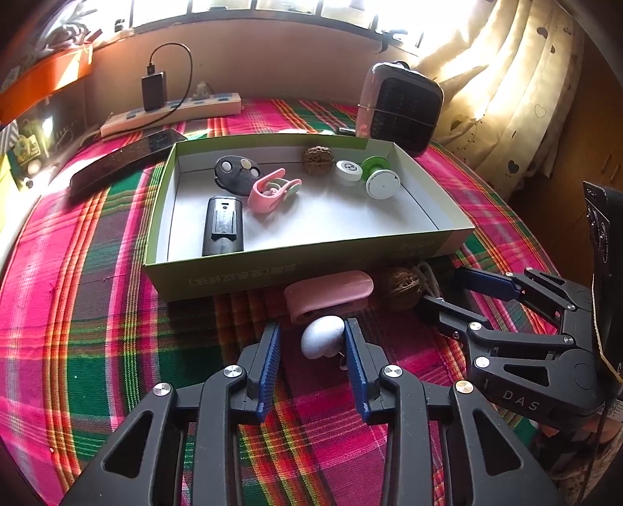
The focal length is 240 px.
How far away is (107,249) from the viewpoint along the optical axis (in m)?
0.137

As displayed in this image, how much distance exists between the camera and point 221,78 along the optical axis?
374mm

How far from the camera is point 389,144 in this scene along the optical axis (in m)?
0.251

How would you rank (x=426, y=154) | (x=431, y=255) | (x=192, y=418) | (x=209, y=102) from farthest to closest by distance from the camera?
(x=426, y=154)
(x=209, y=102)
(x=431, y=255)
(x=192, y=418)

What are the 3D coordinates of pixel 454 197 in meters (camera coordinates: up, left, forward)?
(0.094, -0.199, 0.281)

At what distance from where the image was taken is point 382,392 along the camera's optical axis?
0.072 metres

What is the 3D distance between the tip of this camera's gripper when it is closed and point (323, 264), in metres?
0.037

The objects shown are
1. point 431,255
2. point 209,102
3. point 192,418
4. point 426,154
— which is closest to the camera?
point 192,418

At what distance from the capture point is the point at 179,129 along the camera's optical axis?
27.8 centimetres

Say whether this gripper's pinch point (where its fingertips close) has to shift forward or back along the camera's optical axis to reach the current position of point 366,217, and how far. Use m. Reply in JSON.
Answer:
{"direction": "forward", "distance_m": 0.073}

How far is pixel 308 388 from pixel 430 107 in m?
0.353

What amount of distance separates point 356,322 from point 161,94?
43.8 cm

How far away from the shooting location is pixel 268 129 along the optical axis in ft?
0.970

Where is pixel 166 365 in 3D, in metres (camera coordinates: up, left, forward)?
(-0.054, 0.078, 0.104)

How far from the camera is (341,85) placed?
455 mm

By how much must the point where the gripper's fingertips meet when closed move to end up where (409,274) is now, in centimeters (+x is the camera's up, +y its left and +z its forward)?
(2.8, -6.1, 1.1)

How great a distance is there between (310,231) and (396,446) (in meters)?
0.155

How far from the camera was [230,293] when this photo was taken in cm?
13.8

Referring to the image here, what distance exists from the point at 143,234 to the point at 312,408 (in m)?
0.168

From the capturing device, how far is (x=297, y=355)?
12.4 cm

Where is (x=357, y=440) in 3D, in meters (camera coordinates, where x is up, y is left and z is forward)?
(-0.091, -0.024, 0.098)

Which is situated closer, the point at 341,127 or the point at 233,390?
the point at 233,390

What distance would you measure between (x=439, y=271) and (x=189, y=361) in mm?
194

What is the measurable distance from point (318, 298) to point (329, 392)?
5.1cm

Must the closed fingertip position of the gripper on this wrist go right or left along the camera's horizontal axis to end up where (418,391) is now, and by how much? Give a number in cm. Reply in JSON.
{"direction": "right", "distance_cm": 3.6}

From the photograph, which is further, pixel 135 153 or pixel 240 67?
pixel 240 67

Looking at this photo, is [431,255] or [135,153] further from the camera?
[135,153]
